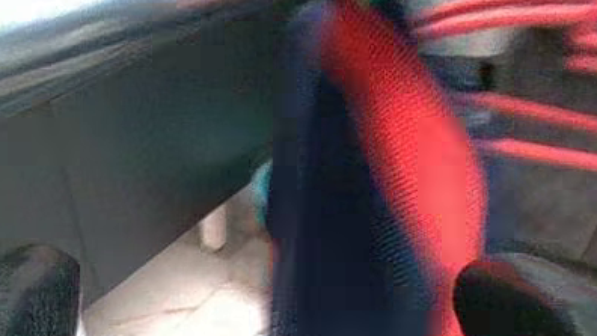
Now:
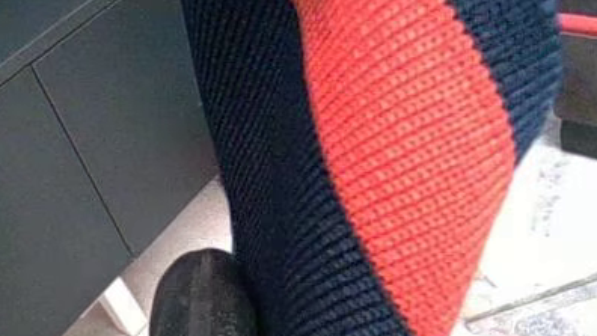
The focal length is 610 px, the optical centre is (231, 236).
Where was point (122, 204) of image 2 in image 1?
[99, 244]
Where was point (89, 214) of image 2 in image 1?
[67, 248]
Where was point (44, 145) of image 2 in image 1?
[43, 175]
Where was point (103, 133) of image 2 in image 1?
[96, 174]
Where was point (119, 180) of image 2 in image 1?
[101, 220]
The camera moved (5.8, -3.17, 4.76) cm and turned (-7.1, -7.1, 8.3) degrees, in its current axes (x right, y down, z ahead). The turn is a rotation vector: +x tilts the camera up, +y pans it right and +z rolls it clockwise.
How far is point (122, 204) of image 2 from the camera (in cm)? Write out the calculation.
Match in image 1: (99, 244)
Lens distortion: small
With the camera's turn undone = (99, 244) rotated by (7.1, 7.1, -8.3) degrees = (173, 182)
Shift in x = 173 − 122 = 51 px
Pixels from centre = 173 − 231 = -58 px
Depth = (focal length × move right − pixels from centre × move ahead) / shift = (610 × 5.8 − (-58) × 4.76) / 51 = (3538 − (-276.08)) / 51 = 3814.08 / 51 = 74.8 cm
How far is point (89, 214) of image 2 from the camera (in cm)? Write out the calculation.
Match in image 1: (67, 248)
Lens distortion: small
With the camera's turn undone = (67, 248) rotated by (7.1, 7.1, -8.3) degrees = (143, 191)
Shift in x = 143 − 89 = 54 px
Pixels from centre = 143 − 231 = -88 px
Depth = (focal length × move right − pixels from centre × move ahead) / shift = (610 × 5.8 − (-88) × 4.76) / 54 = (3538 − (-418.88)) / 54 = 3956.88 / 54 = 73.3 cm
